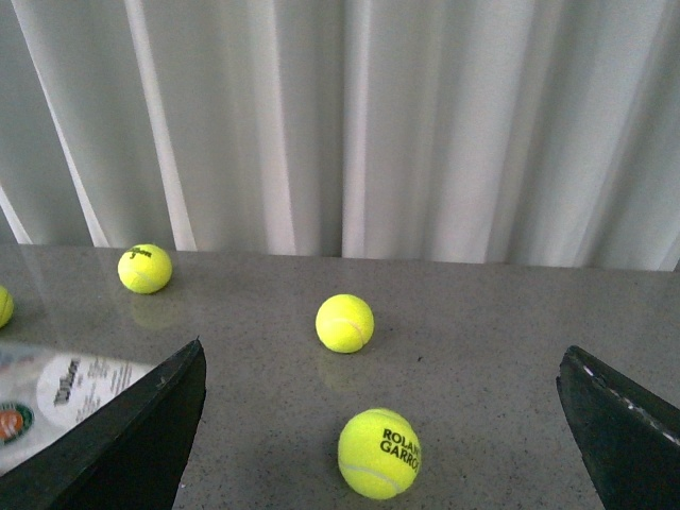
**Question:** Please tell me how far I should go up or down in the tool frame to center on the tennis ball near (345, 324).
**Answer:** 22.5 cm down

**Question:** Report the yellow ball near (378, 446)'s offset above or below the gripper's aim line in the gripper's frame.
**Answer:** 21.5 cm down

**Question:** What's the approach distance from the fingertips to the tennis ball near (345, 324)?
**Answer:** 29.2 cm

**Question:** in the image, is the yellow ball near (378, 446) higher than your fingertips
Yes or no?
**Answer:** no

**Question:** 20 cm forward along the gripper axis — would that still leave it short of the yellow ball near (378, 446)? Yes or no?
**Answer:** no

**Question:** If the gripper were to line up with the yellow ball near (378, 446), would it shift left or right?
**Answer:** right

